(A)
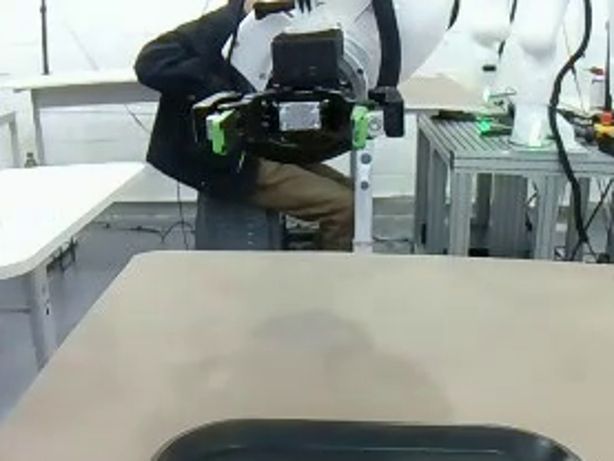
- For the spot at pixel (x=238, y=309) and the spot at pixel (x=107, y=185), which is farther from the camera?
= spot at pixel (x=107, y=185)
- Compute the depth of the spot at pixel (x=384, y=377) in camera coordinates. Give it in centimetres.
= 60.2
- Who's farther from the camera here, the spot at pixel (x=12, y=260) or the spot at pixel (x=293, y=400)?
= spot at pixel (x=12, y=260)
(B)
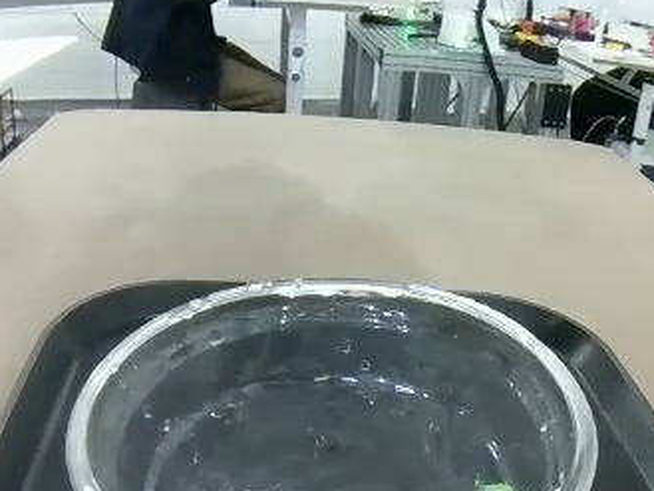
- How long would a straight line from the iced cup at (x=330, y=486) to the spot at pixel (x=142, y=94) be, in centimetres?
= 227.4
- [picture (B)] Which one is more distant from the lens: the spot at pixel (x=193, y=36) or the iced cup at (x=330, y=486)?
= spot at pixel (x=193, y=36)
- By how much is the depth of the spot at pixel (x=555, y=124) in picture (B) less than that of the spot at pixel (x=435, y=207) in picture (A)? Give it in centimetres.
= 56.9
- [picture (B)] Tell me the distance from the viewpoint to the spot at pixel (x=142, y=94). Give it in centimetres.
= 228.1
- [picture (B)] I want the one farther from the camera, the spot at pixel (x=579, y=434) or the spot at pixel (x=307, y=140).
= spot at pixel (x=307, y=140)
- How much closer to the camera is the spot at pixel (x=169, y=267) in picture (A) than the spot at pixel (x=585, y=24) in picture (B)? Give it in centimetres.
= 149.5
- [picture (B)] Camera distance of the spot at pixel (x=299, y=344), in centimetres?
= 16.4
